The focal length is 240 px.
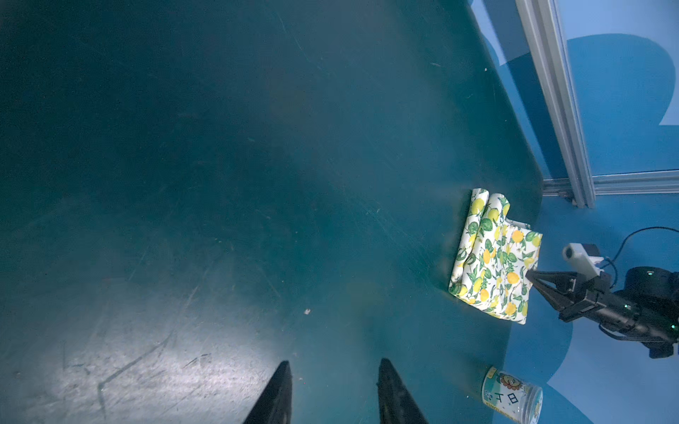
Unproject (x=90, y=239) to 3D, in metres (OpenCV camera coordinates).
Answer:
(-0.140, 0.006, 0.135)

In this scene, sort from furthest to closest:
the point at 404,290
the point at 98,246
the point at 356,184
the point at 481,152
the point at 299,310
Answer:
the point at 481,152, the point at 404,290, the point at 356,184, the point at 299,310, the point at 98,246

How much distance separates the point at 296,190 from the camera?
0.208 m

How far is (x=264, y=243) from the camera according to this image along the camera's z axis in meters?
0.195

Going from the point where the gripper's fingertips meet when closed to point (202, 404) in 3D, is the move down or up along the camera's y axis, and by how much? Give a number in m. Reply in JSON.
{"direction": "down", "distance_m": 0.073}

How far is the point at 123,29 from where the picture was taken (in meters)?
0.136

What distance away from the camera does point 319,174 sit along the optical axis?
0.725 feet

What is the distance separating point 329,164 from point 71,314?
199 mm

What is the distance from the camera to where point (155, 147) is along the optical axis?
0.148 meters

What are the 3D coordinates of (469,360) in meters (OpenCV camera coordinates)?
(0.261, 0.242, 0.462)

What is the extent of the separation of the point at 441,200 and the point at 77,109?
37.2 cm

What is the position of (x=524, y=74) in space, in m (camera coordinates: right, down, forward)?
(0.335, -0.256, 0.420)

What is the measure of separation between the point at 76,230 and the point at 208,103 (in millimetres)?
104

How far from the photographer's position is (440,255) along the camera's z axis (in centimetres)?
36.1

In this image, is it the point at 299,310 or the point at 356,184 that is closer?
the point at 299,310

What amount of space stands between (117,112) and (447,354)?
491 millimetres

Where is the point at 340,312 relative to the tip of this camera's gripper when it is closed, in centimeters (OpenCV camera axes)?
(0.5, 3.3, 15.8)

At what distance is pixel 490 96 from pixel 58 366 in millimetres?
584

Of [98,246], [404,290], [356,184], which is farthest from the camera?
[404,290]

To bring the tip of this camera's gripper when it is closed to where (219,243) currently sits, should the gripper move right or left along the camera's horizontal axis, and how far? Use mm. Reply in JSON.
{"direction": "left", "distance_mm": 86}

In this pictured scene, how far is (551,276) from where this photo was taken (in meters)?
0.454

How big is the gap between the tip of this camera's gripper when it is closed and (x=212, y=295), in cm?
12.2

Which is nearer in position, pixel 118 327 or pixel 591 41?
pixel 118 327

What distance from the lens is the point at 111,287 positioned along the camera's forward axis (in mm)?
142

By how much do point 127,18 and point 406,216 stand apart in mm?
286

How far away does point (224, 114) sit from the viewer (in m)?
0.169

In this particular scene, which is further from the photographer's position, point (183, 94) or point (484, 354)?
point (484, 354)
